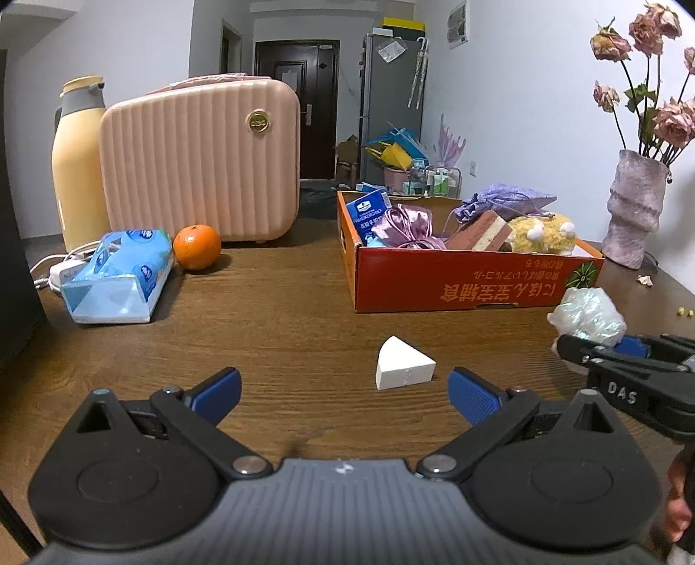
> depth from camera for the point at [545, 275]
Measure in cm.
Close to 31.9 centimeters.
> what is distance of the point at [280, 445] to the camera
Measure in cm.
Approximately 18.7 centimeters.
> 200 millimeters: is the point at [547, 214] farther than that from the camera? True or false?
True.
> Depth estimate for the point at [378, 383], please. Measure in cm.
Around 23.3 centimeters.
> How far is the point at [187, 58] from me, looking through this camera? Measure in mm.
Roughly 1846 millimeters from the viewpoint.
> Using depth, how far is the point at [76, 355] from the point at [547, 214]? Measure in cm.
Roughly 53.5 centimeters in a straight line.
